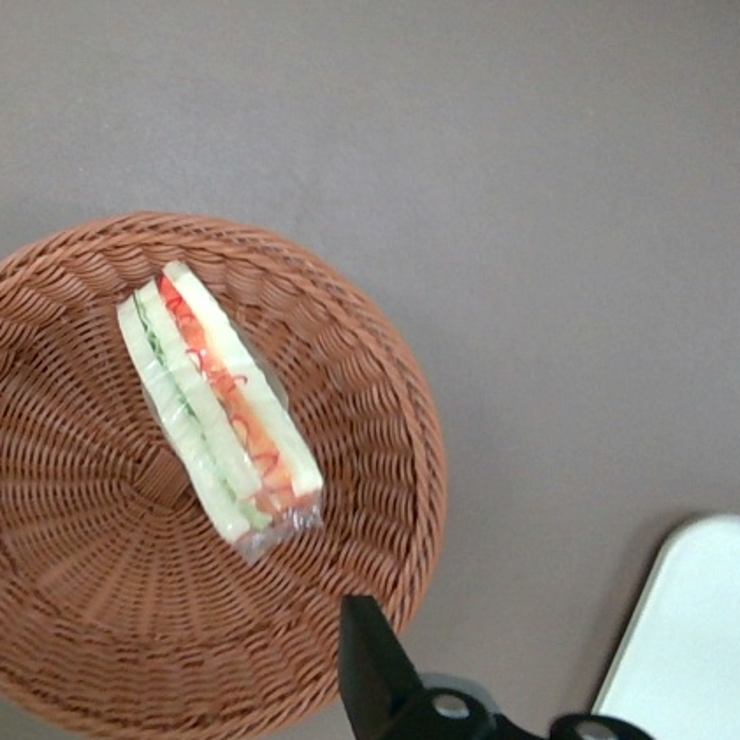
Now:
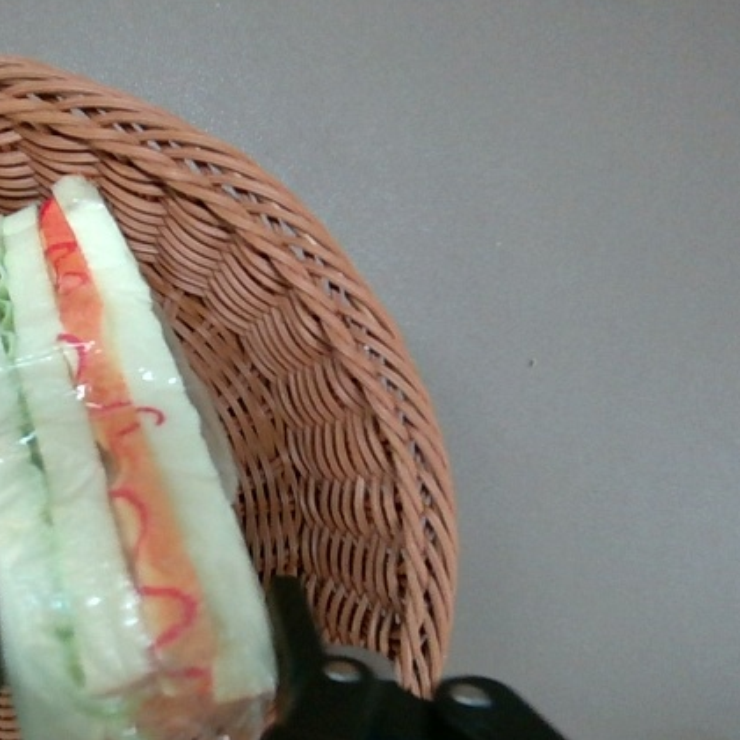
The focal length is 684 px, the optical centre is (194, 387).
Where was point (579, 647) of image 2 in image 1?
[555, 464]
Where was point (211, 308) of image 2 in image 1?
[264, 310]
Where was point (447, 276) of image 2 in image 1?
[404, 252]
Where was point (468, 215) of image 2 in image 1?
[407, 211]
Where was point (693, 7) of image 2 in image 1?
[515, 49]
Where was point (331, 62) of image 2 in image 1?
[299, 145]
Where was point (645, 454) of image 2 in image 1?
[565, 329]
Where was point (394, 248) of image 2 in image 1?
[366, 244]
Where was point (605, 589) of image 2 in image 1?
[562, 422]
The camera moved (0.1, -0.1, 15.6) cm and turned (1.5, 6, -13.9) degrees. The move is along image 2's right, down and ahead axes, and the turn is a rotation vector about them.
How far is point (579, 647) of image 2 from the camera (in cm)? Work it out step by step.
Match in image 1: (555, 464)
Lens distortion: small
Without the rotation = (555, 464) rotated by (-1.5, -6, 13.9) degrees = (441, 551)
Disparity in x = 441 − 579 = -138 px
Pixels from centre = 441 − 194 = 247 px
Depth = (focal length × move right − pixels from centre × move ahead) ÷ disparity = (684 × 0.1 − 247 × 15.6) ÷ (-138) = (68.4 − 3853.2) ÷ (-138) = -3784.8 ÷ (-138) = 27.4 cm
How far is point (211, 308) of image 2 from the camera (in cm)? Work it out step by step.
Match in image 1: (264, 310)
Lens distortion: small
Without the rotation = (264, 310) rotated by (-1.5, -6, 13.9) degrees = (207, 339)
Disparity in y = 339 − 308 = 31 px
Pixels from centre = 339 − 387 = -48 px
Depth = (focal length × move down − pixels from centre × move ahead) ÷ disparity = (684 × (-0.1) − (-48) × 15.6) ÷ 31 = (-68.4 − (-748.8)) ÷ 31 = 680.4 ÷ 31 = 21.9 cm
